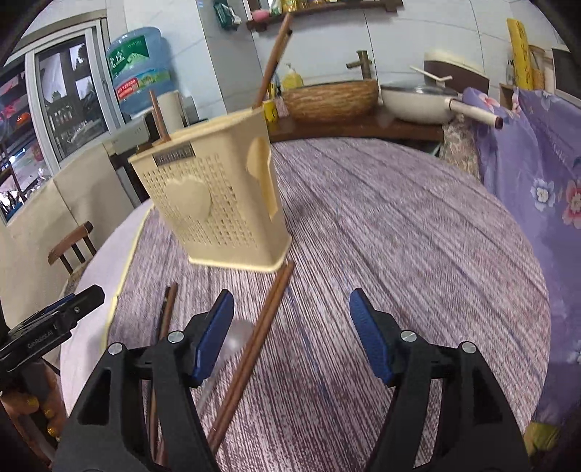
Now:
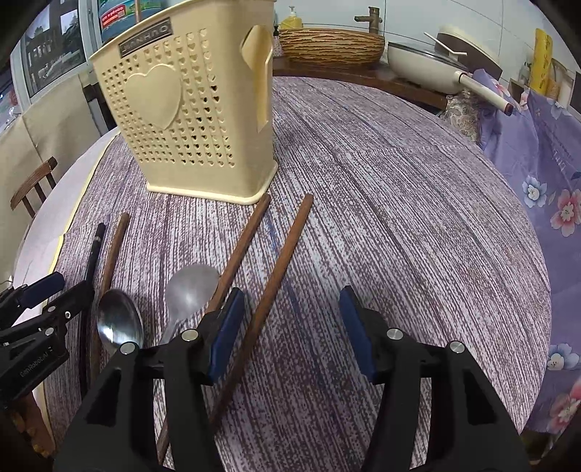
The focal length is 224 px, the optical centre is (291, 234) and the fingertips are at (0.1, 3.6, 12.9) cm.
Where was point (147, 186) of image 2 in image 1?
[189, 259]
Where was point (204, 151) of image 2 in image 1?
[234, 237]
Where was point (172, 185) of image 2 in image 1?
[210, 259]
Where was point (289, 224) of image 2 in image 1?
[302, 284]
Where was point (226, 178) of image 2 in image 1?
[251, 254]
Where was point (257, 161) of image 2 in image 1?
[274, 238]
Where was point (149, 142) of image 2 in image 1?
[189, 228]
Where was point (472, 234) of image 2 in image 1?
[458, 268]
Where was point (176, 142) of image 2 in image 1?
[211, 230]
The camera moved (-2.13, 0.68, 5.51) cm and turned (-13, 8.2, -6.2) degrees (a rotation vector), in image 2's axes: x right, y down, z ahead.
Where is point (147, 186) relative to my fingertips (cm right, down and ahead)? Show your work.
Match in image 1: (189, 259)
Lens distortion: too large to triangulate
Depth ≈ 19.1 cm
Right of the camera ≈ -14.7 cm
Down from the camera ≈ -4.9 cm
Offset = (right, down, depth) - fingertips = (-14.7, -4.9, 19.1) - (0.1, 3.6, 12.9) = (-14.8, -8.5, 6.2) cm
Would the fingertips close on that exact spot? no
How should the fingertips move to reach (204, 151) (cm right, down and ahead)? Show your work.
Match in image 1: (234, 237)
Lens distortion: too large to triangulate
Depth ≈ 14.2 cm
Right of the camera ≈ -6.1 cm
Down from the camera ≈ -5.8 cm
Offset = (right, down, depth) - fingertips = (-6.1, -5.8, 14.2) - (0.1, 3.6, 12.9) = (-6.2, -9.4, 1.3) cm
Would the fingertips close on that exact spot? no
